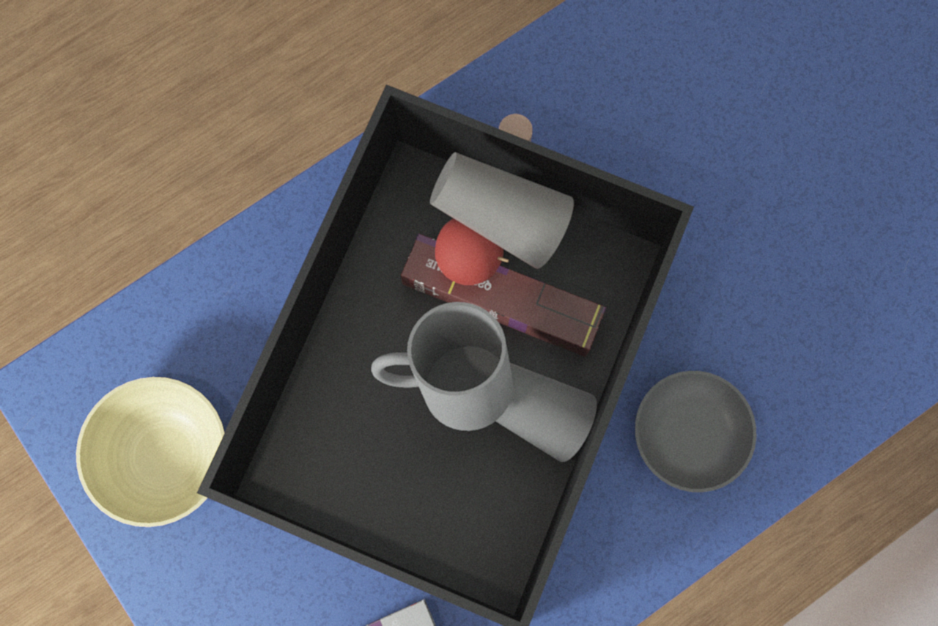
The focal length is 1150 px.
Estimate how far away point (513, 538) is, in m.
1.077
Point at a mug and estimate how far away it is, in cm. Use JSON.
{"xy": [456, 364], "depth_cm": 102.3}
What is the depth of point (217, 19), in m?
1.935
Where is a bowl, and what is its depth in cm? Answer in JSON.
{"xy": [695, 431], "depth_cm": 109.8}
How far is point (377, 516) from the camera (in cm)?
108.1
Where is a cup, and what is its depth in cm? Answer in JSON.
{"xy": [503, 208], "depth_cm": 98.7}
